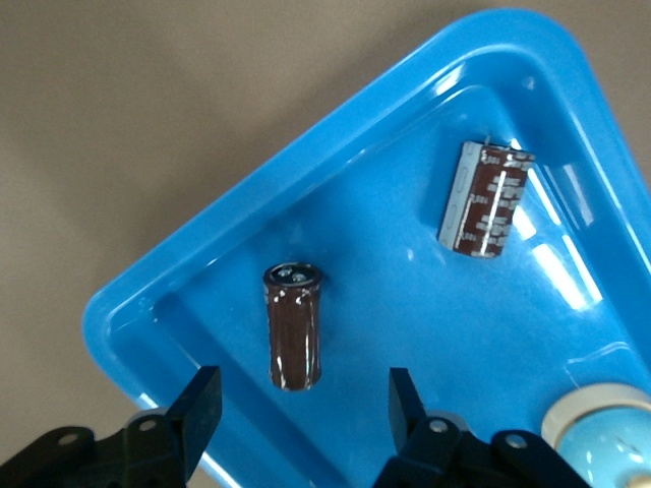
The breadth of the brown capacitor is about 0.025 meters.
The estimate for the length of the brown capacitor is 0.066 meters.
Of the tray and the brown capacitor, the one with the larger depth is the brown capacitor.
